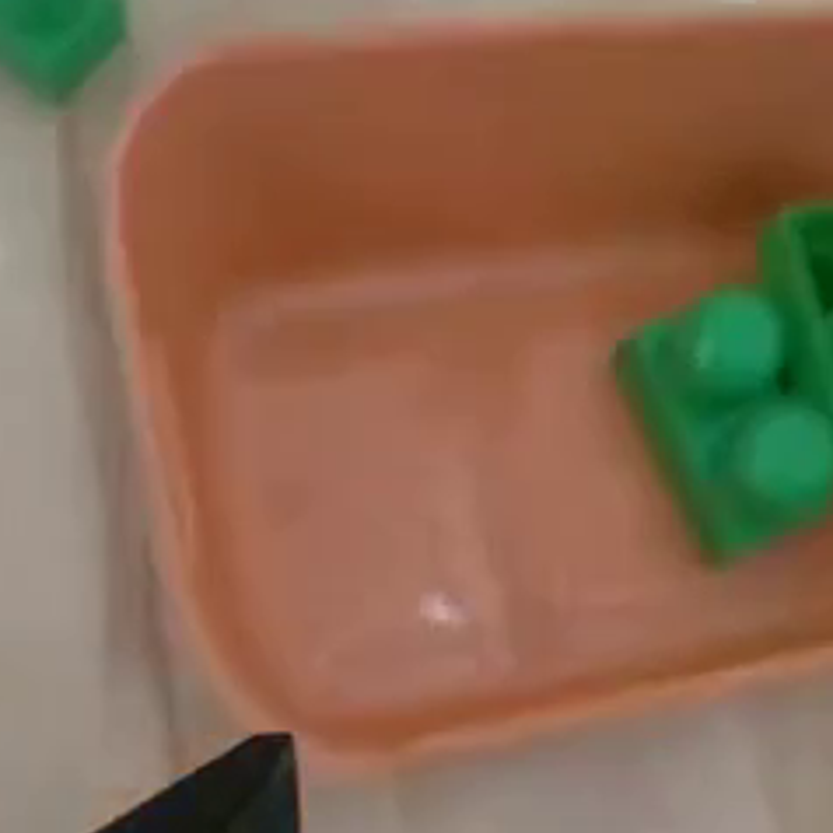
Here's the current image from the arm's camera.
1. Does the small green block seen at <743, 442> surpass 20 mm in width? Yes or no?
Yes
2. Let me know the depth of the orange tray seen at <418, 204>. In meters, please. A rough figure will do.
0.27 m
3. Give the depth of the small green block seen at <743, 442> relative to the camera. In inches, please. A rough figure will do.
11 in
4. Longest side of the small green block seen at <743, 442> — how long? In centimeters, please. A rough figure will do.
6 cm
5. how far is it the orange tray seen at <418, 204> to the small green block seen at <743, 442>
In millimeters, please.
96 mm
